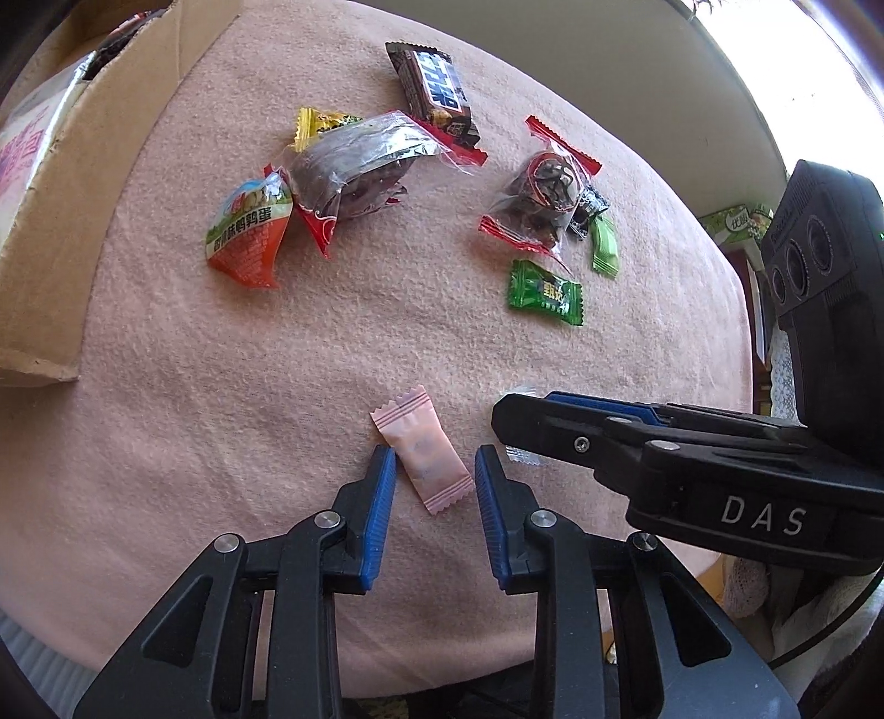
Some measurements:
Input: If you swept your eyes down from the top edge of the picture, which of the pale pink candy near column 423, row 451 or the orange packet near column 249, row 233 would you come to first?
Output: the orange packet
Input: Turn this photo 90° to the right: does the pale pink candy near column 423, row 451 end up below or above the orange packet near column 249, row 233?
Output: below
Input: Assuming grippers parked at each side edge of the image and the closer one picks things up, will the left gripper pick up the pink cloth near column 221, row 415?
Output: yes
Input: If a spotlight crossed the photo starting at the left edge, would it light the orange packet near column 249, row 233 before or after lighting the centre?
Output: before
